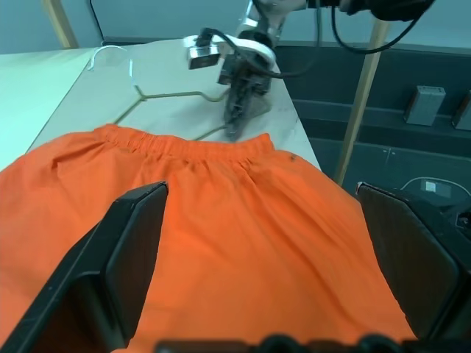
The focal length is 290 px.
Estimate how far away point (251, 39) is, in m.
0.393
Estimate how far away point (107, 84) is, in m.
0.539
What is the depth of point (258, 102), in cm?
46.3
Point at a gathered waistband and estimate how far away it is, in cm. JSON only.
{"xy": [135, 140], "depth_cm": 35.0}
